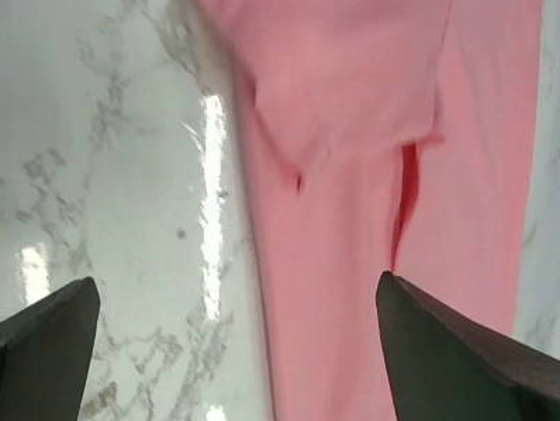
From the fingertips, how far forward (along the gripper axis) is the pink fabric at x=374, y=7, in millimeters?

around 141 millimeters

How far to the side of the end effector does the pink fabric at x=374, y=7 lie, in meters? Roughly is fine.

right 0.06 meters

